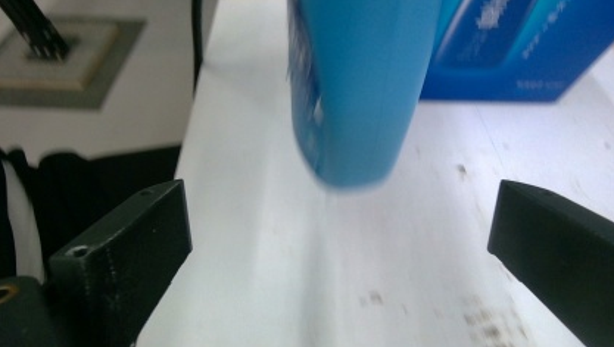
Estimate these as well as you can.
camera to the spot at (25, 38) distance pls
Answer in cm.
Approximately 126.5 cm
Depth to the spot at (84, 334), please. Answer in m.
Approximately 0.059 m
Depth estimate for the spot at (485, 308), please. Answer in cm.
Approximately 22.5 cm
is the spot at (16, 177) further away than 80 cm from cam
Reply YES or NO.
NO
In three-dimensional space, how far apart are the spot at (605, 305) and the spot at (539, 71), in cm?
Approximately 31.1 cm
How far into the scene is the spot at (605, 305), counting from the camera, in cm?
Approximately 6.4 cm
